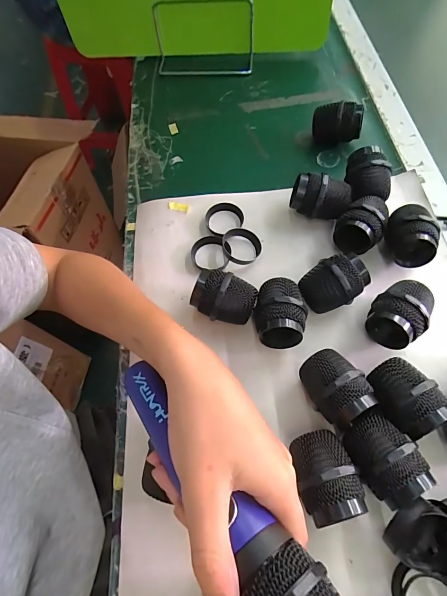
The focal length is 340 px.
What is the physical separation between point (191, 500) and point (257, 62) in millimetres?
633

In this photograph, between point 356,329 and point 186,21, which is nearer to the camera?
point 356,329

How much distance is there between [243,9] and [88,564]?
30.12 inches

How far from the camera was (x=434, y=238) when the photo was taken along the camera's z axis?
0.324 m

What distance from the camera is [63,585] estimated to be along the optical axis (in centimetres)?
33.0

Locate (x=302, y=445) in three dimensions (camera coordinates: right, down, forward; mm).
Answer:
(60, 113, 259)

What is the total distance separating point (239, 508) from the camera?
7.24 inches

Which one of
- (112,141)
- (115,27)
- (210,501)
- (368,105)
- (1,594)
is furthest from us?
(112,141)

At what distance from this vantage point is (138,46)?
0.744m

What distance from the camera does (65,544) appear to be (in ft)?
1.116

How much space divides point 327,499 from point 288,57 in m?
0.620

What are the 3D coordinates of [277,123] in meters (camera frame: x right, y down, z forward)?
(0.077, -0.249, 0.481)

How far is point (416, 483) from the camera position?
0.233m

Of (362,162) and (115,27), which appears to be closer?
(362,162)

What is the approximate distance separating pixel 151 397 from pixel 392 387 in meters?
0.186

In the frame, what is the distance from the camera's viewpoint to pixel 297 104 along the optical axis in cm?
49.1

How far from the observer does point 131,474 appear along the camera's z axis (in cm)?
29.2

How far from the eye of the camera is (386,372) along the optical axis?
0.908 ft

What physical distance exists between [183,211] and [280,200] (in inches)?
4.65

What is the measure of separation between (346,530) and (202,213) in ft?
1.104

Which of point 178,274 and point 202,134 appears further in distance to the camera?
point 202,134

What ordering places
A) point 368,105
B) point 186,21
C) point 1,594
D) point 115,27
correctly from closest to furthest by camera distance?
point 1,594 < point 368,105 < point 186,21 < point 115,27

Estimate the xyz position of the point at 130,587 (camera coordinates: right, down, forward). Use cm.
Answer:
(-6.9, 21.7, 25.4)
